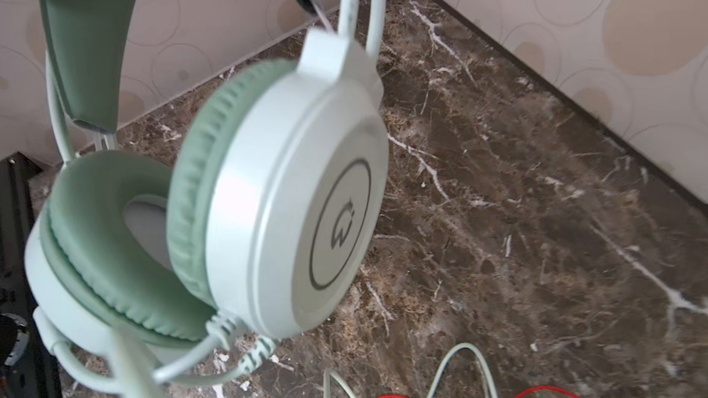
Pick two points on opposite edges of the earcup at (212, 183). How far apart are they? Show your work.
Real span ≈ 7.1 cm
Edge pixels: (180, 279), (252, 65)
Apparent span = √((252 − 180)² + (279 − 65)²) = 226 px
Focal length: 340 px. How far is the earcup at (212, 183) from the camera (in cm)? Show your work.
Distance = focal length × real span / apparent span = 340 × 7.1 / 226 = 10.7 cm
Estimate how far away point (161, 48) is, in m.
0.550
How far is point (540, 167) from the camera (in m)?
0.413
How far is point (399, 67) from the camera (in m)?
0.512
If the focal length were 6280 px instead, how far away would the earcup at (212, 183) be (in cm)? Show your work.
Distance = focal length × real span / apparent span = 6280 × 7.1 / 226 = 197.3 cm
